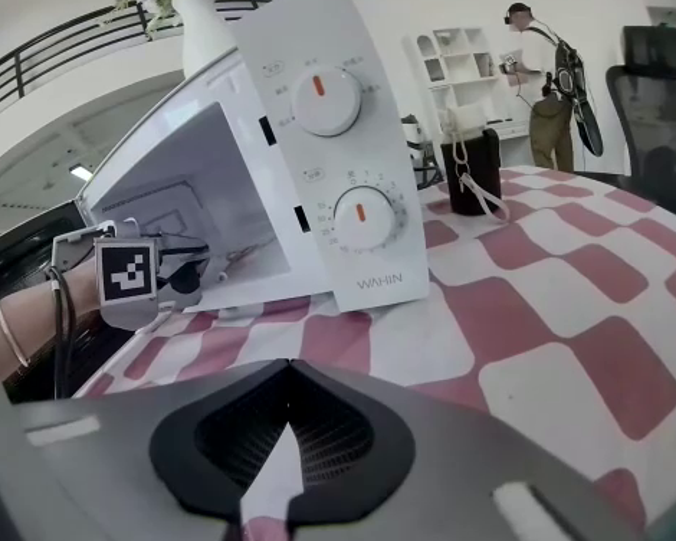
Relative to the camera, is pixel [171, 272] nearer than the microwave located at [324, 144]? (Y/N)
N
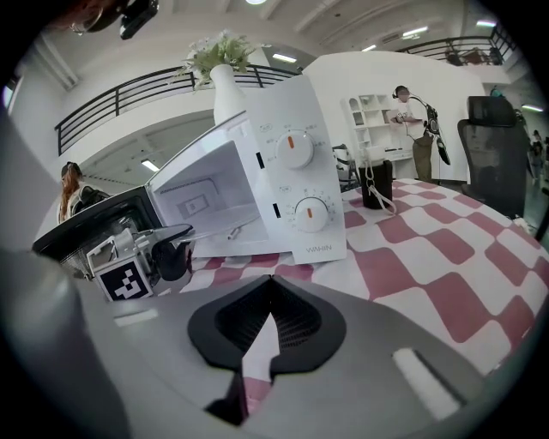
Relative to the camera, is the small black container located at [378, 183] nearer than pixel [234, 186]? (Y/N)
Y
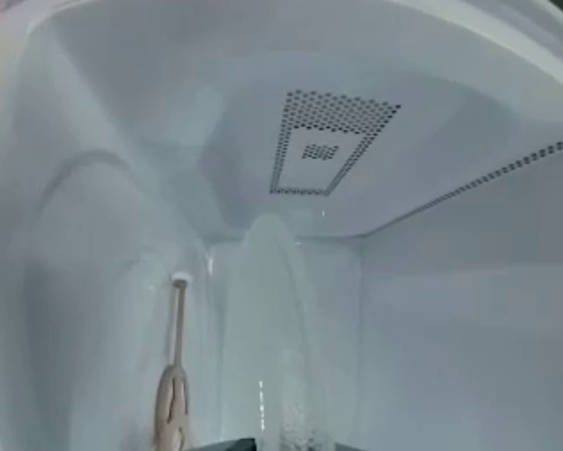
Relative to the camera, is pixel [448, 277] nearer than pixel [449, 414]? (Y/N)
N
